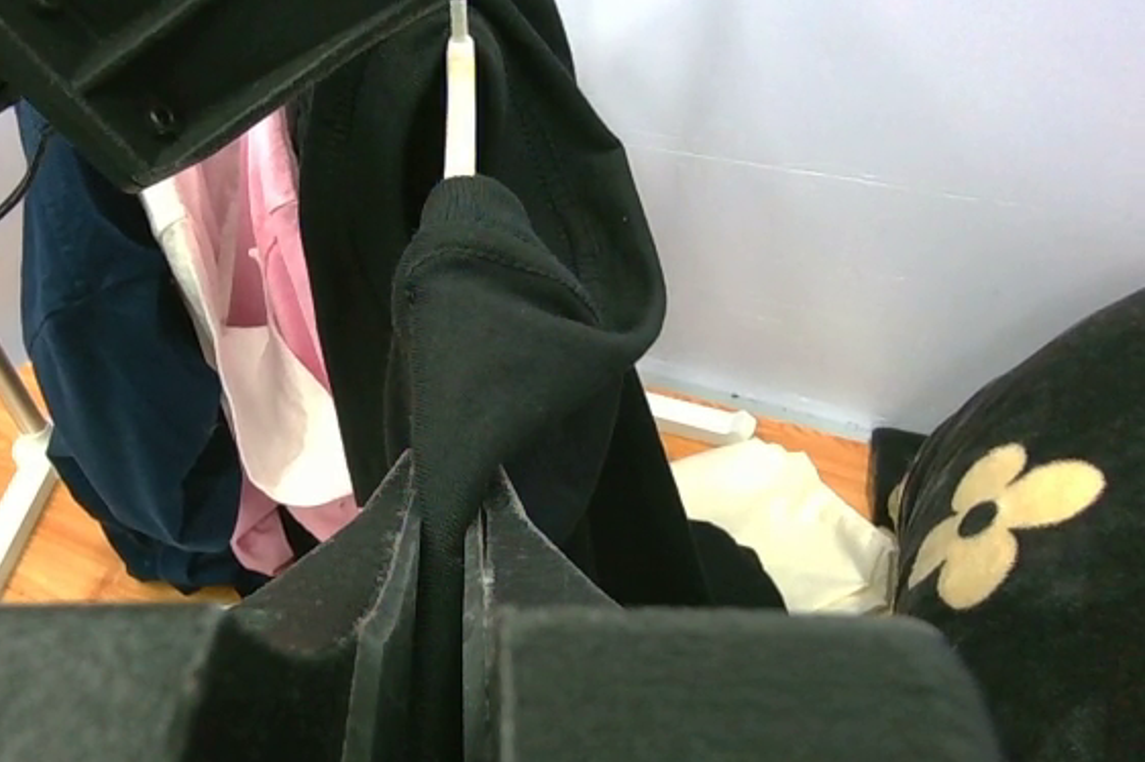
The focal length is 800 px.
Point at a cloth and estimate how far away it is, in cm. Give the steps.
Location: (141, 447)
Endpoints: (42, 392), (197, 352)
Apparent size = √((197 − 42)² + (392 − 352)²) = 160 px
True size ≈ 8.4 cm
Distance = focal length × true size ÷ apparent size = 800 × 8.4 ÷ 160 = 42.0 cm
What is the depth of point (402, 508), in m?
0.112
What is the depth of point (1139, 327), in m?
0.438
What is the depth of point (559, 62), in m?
0.216
